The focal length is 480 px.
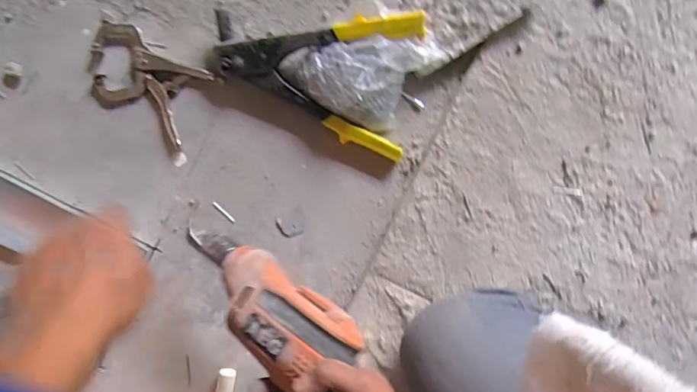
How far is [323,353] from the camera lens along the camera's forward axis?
0.40 m

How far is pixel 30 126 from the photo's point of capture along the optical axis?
2.014ft

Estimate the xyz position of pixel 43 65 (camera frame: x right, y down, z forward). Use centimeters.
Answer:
(-38.7, -16.6, 61.3)

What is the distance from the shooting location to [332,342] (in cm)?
40.5

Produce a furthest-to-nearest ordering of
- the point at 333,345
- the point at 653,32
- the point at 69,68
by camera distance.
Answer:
1. the point at 69,68
2. the point at 653,32
3. the point at 333,345

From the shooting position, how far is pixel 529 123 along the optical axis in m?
0.56

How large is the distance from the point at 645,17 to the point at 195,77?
0.53 meters

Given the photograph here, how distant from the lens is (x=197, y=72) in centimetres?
59.6

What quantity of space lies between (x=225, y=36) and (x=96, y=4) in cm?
18.4

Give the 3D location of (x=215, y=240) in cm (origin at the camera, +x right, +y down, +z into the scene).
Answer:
(-13.9, 4.7, 50.4)

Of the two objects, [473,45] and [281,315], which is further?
[473,45]

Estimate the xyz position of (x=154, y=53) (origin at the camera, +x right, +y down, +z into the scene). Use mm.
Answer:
(-239, -176, 594)

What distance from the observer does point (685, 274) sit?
21.95 inches

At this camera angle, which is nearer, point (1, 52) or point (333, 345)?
point (333, 345)

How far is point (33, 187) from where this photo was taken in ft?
2.01

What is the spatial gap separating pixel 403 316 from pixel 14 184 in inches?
20.39

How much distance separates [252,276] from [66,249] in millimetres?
165

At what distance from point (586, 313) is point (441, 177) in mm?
232

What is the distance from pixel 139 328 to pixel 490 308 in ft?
1.40

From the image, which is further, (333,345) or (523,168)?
(523,168)

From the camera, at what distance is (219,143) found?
597mm

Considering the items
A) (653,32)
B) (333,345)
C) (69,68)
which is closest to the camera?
(333,345)

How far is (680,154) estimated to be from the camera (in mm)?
555
